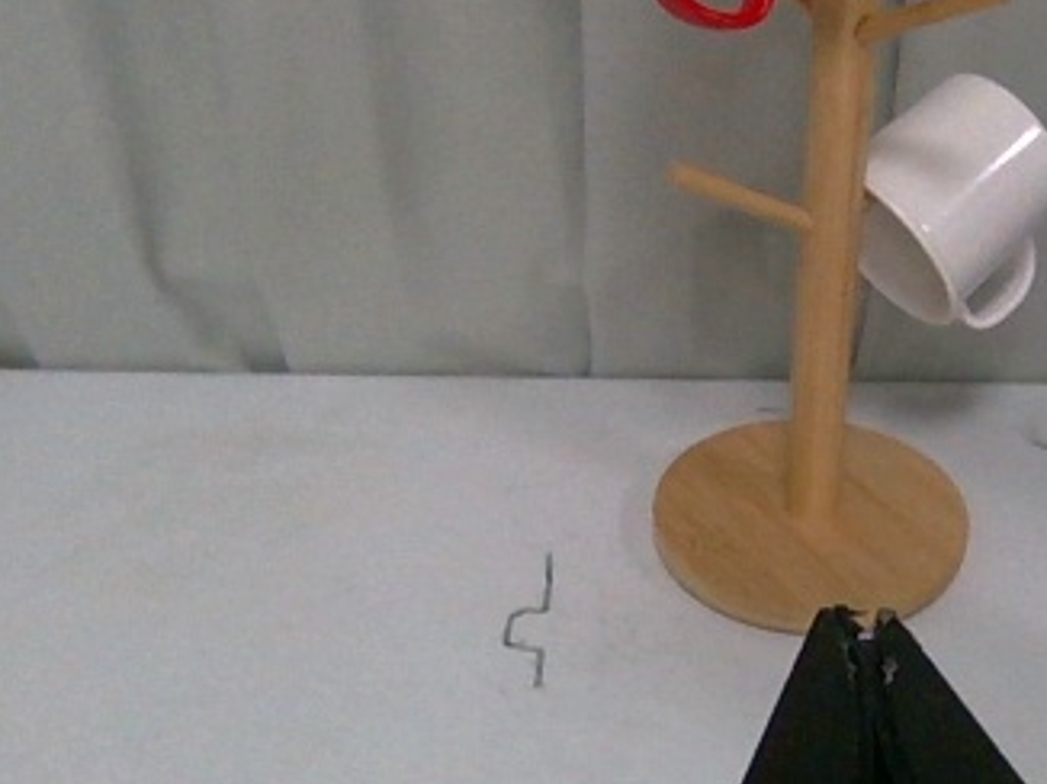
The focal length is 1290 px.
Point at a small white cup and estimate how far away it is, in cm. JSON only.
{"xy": [961, 171], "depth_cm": 45.2}
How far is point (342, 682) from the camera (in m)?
0.45
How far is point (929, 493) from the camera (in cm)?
52.6
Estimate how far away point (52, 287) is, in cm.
57.5
